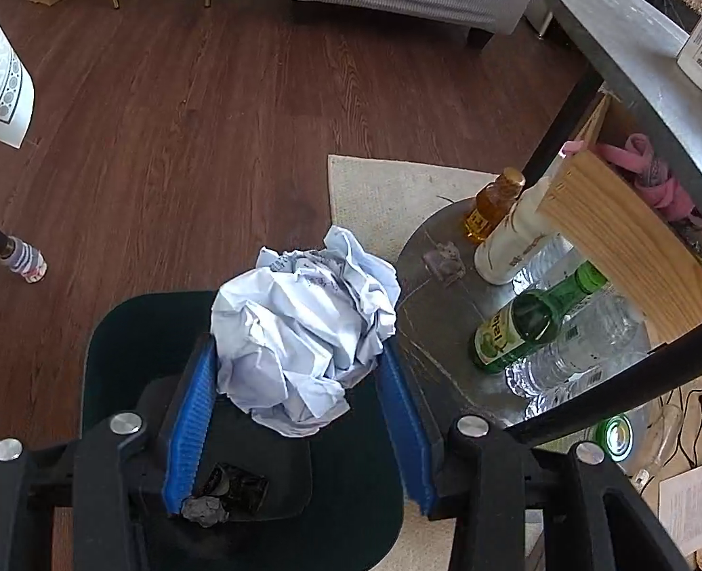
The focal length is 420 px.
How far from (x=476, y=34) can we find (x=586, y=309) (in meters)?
1.09

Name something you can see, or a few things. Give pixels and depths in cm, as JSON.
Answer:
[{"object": "white bottle", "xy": [511, 237], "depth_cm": 47.6}, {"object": "dark bin", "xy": [368, 529], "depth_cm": 29.1}, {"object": "low shelf", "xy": [436, 291], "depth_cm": 52.6}, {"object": "amber bottle", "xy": [492, 203], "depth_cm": 51.4}, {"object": "green bottle", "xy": [531, 325], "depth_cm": 39.8}]

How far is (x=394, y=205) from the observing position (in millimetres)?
749

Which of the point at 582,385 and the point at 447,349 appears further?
the point at 447,349

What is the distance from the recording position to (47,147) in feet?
2.09

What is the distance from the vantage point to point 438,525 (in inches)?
20.23

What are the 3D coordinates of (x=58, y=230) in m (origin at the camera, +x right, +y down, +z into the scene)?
(-0.490, -0.083, 0.573)

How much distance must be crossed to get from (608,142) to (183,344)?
438 millimetres

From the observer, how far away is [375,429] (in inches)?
13.09

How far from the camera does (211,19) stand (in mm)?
928

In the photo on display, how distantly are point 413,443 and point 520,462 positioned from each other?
0.079ft

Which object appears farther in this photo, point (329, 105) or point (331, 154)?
point (329, 105)

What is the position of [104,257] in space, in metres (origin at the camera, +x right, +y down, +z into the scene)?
(-0.389, -0.037, 0.576)

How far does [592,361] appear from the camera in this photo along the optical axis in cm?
36.4

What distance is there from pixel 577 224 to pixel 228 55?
0.89 m

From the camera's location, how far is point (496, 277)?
536 mm

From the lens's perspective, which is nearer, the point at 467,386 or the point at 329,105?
the point at 467,386

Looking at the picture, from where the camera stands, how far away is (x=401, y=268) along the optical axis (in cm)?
53.2
